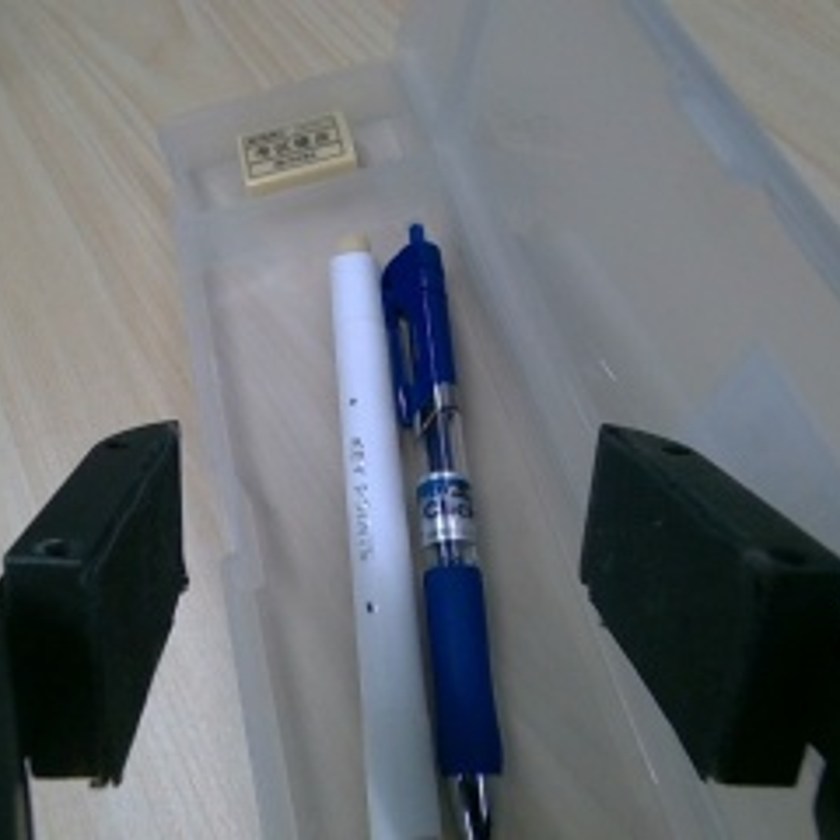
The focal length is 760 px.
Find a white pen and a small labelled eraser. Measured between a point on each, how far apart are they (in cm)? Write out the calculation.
White pen: at (390, 673), depth ≈ 14.6 cm
Small labelled eraser: at (299, 152), depth ≈ 21.8 cm
Gap across the image ≈ 12.7 cm
Depth gap = 21.8 − 14.6 = 7.2 cm
Distance = √(gap across the image² + depth gap²) = √(12.7² + 7.2²) = 14.6 cm
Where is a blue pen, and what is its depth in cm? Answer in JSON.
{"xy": [467, 736], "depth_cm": 13.8}
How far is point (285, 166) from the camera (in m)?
0.216
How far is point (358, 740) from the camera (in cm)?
15.2
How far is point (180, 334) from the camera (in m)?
0.209
